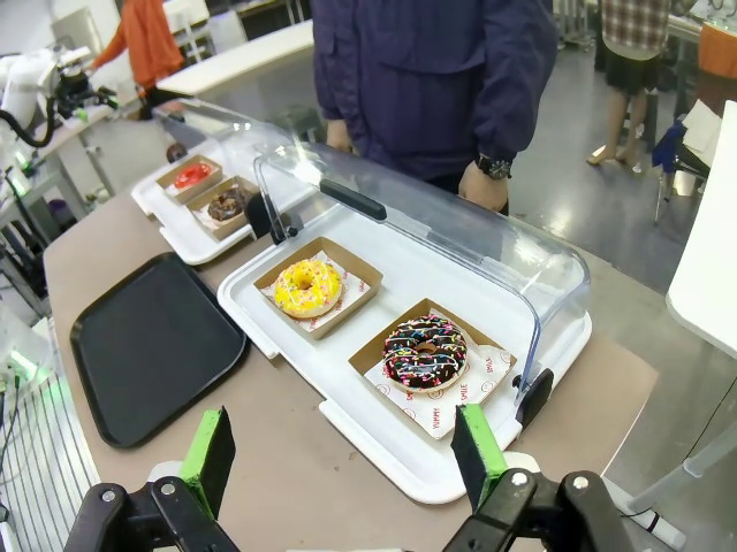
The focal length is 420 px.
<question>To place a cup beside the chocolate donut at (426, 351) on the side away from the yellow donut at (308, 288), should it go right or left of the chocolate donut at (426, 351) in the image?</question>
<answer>right</answer>
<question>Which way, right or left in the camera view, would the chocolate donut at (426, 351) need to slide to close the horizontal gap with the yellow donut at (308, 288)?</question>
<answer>left</answer>
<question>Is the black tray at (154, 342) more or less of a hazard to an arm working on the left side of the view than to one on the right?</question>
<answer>more</answer>
